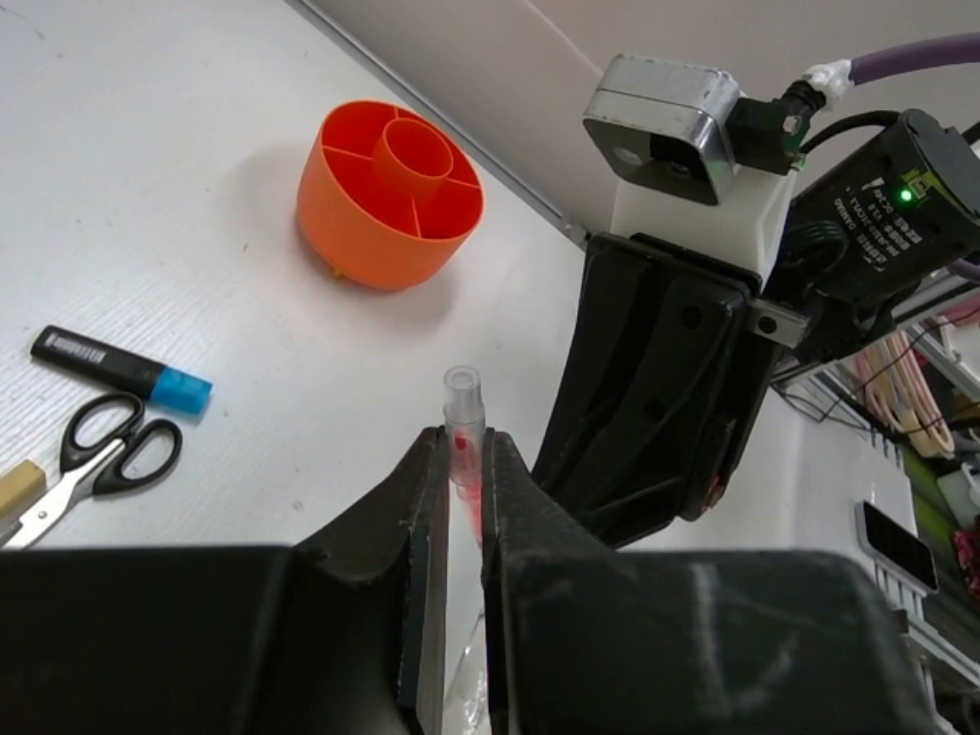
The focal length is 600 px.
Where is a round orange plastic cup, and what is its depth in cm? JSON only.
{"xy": [356, 245], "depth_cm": 47.9}
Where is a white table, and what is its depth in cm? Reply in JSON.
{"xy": [153, 184], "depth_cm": 47.4}
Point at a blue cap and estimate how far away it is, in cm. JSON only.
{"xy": [182, 392], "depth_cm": 40.0}
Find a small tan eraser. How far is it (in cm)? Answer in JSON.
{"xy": [16, 487], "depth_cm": 32.4}
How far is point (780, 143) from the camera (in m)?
0.166
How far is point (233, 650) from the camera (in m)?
0.031
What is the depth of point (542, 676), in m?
0.030
